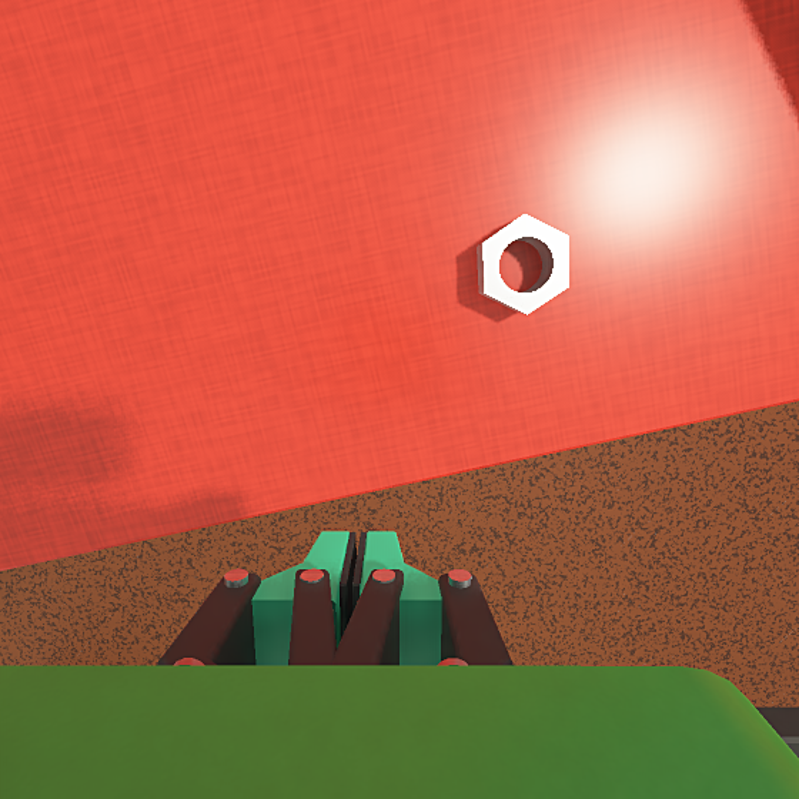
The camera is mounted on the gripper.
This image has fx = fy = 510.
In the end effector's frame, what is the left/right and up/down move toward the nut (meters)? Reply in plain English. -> To face the nut head-on, the hand should translate 0.080 m to the right and 0.082 m up.
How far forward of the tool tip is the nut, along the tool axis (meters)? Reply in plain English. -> For the fingertips to be even with the nut, the arm must advance 0.126 m.
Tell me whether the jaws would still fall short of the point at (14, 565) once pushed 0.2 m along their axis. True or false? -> False
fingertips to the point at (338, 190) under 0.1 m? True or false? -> False
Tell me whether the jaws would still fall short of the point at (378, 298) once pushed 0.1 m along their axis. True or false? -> True
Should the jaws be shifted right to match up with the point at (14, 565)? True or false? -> False
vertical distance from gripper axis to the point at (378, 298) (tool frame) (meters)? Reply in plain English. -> In the eye-in-hand camera, the up/down gap between the gripper's aim and the point at (378, 298) is 0.063 m up.
